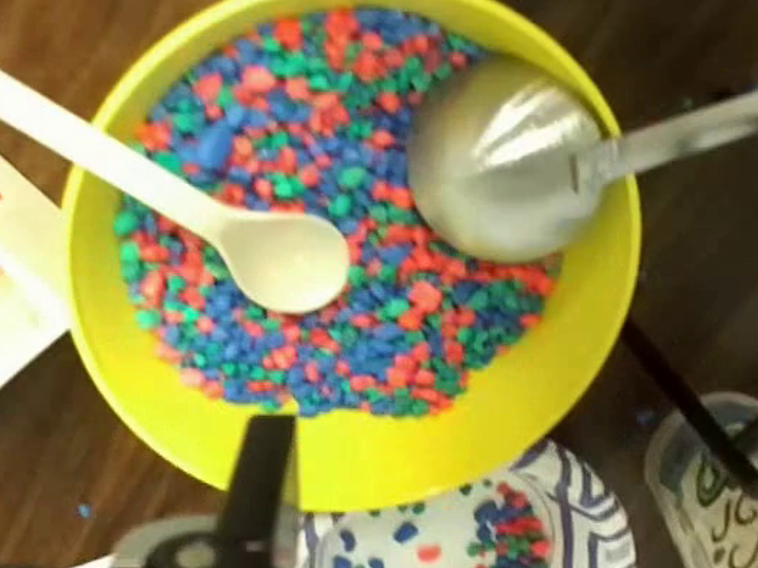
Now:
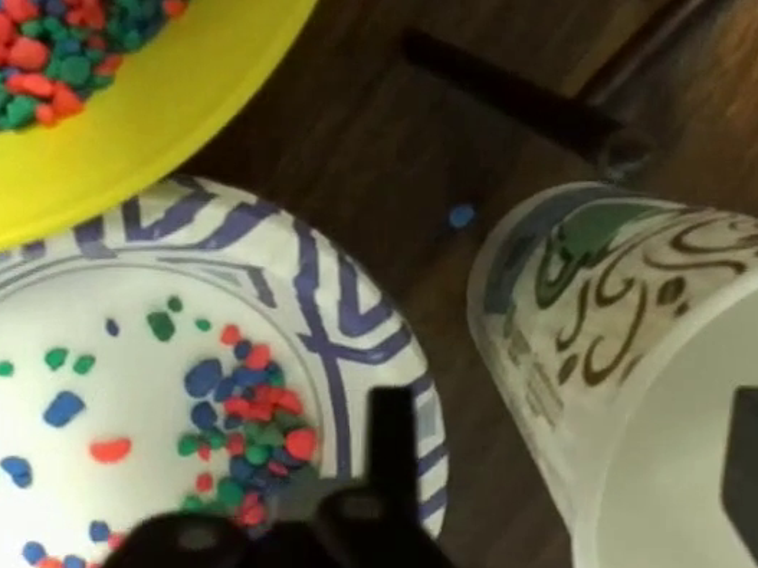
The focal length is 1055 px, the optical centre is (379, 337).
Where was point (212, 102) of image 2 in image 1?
[534, 423]
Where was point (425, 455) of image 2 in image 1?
out of view
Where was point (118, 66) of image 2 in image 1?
[471, 379]
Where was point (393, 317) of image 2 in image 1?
[610, 497]
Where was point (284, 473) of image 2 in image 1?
[528, 564]
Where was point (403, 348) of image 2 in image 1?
[614, 514]
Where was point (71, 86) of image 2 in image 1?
[446, 395]
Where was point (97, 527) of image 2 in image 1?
out of view
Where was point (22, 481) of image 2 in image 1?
out of view
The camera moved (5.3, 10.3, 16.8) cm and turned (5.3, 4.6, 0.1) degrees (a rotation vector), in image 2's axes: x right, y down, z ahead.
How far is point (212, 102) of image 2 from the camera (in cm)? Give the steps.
In image 1: (534, 423)
Lens distortion: small
Corrected for the turn = (534, 423) rotated by (-5.3, -4.6, -0.1) degrees = (450, 521)
Disparity in y = 521 - 102 = 419 px
Pixels from centre = 521 - 337 = 184 px
Depth = (focal length * move down - pixels from centre * move ahead) / disparity = (1055 * 10.3 - 184 * 16.8) / 419 = (10866.5 - 3091.2) / 419 = 7775.3 / 419 = 18.6 cm
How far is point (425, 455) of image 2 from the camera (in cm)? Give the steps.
In image 1: out of view, so can't triangulate
Depth ≈ 24.8 cm
